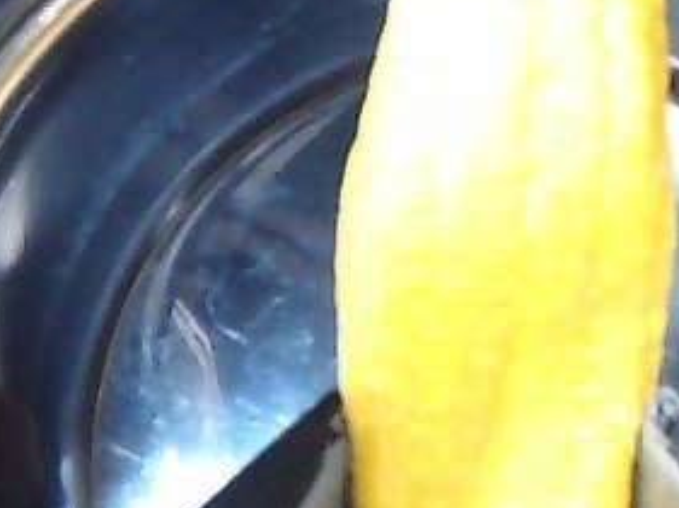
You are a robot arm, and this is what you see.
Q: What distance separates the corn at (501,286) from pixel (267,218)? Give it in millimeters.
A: 78
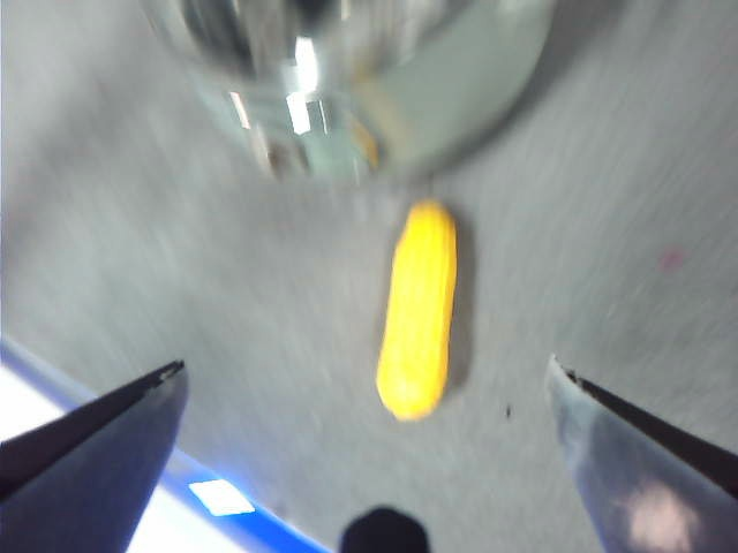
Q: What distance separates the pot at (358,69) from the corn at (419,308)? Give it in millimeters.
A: 137
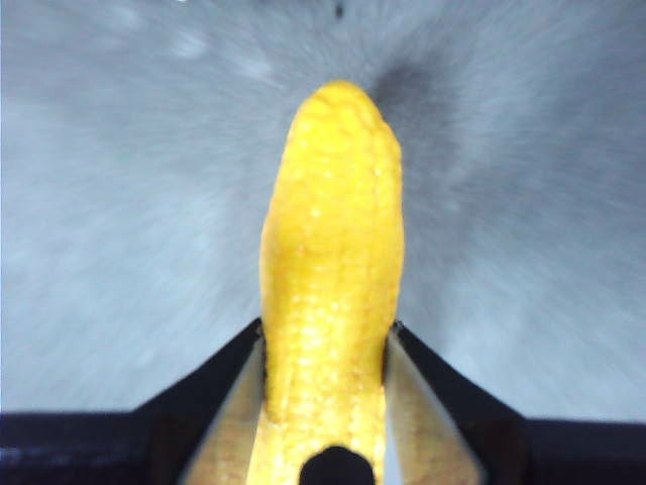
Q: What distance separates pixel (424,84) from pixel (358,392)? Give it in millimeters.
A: 108
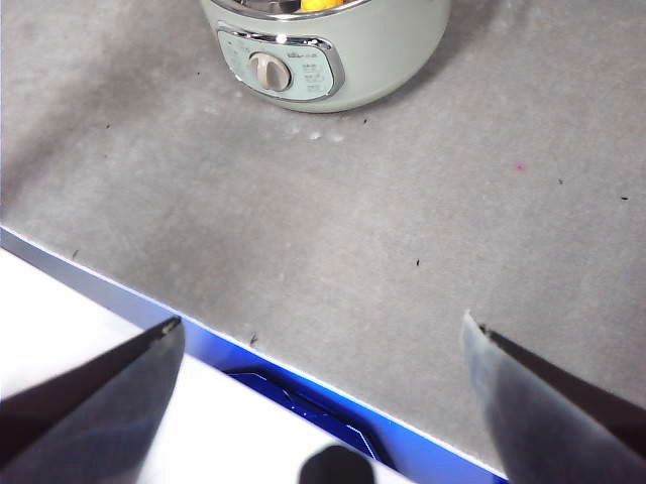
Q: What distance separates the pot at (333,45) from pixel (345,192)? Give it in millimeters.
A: 133
